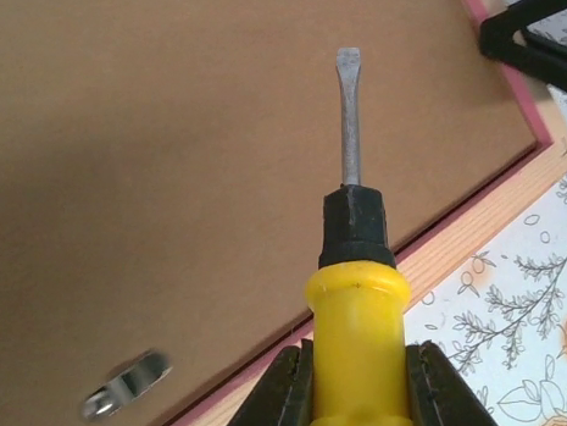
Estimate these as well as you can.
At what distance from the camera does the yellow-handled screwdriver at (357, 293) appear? 8.8 centimeters
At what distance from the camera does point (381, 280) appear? 8.8 centimeters
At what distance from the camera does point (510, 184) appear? 22.3 centimeters
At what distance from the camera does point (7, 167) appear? 15.5 centimeters
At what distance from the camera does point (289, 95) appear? 19.3 centimeters
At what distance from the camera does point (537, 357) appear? 22.5 centimeters
